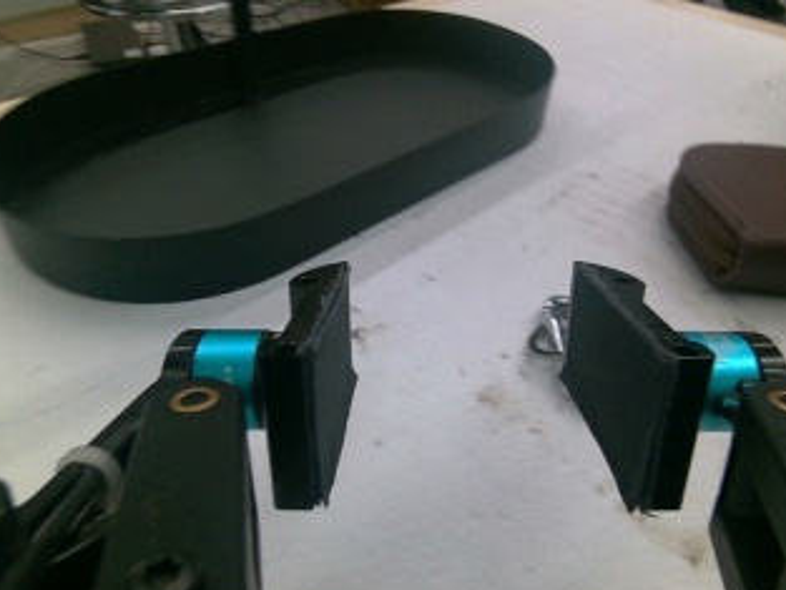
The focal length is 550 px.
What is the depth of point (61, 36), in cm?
203.0
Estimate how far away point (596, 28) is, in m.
0.453
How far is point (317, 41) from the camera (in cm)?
34.0
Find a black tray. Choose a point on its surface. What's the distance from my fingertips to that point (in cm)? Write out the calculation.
Where the fingertips would meet: at (458, 337), depth ≈ 11.4 cm
Black tray: at (179, 171), depth ≈ 26.4 cm
Forward = object depth − fingertip depth = 26.4 − 11.4 = 15.0 cm
Right of the fingertips ≈ -12.3 cm
Down from the fingertips ≈ -7.0 cm
Straight-line distance = √(forward² + right² + down²) = √(15.0² + (-12.3)² + (-7.0)²) = 20.6 cm
